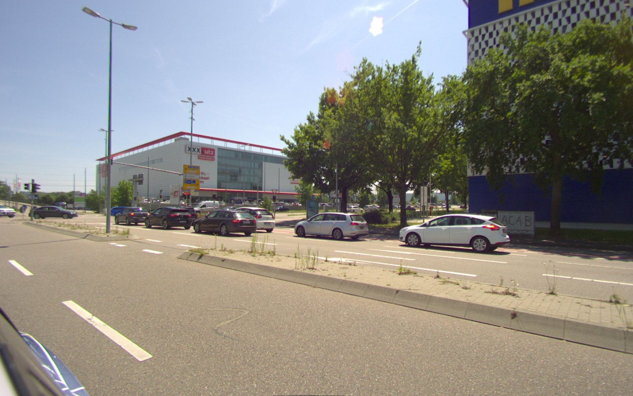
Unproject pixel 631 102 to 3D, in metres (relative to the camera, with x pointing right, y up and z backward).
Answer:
(16.44, 4.72, -16.92)

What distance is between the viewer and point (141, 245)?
12120 mm

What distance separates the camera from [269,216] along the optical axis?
2192 centimetres

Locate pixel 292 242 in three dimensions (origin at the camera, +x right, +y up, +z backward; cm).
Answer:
(-91, -206, -1542)

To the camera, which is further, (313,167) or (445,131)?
(313,167)

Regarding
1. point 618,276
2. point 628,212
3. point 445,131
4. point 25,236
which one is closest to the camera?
point 618,276

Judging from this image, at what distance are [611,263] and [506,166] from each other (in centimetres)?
1659

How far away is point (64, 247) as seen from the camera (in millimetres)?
11853

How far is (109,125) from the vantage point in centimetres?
1573

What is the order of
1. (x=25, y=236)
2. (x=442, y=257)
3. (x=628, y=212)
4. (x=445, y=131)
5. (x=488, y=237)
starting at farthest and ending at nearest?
(x=628, y=212) → (x=445, y=131) → (x=25, y=236) → (x=488, y=237) → (x=442, y=257)

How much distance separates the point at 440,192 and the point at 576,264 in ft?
208

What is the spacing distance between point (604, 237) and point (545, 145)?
6105 millimetres

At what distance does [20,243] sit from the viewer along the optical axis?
43.0ft

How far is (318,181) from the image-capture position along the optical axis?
39.7 metres

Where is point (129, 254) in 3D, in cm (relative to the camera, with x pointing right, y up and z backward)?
(-556, -170, -1004)

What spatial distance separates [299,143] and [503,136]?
20.7 meters

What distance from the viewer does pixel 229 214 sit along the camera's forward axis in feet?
58.6

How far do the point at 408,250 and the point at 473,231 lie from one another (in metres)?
2.56

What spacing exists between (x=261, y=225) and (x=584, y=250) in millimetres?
16990

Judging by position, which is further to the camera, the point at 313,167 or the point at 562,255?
the point at 313,167

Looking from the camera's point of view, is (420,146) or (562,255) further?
(420,146)

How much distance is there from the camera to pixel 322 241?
16.2 m

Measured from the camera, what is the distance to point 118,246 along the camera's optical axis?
38.8ft
